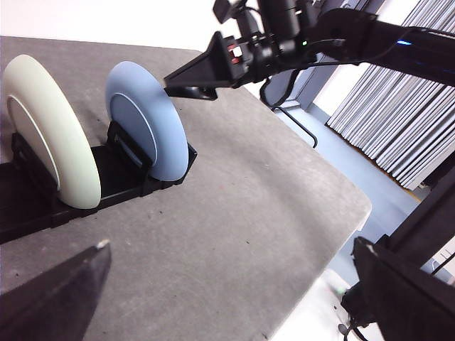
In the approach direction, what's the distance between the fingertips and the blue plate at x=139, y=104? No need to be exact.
Along the tool axis, the blue plate sits beyond the tool tip by 34 cm.
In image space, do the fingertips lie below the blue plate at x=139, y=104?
Yes.
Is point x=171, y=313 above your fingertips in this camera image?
No.
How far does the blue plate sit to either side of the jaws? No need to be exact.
The TCP must translate sideways to align with the blue plate, by 13 cm to the left.
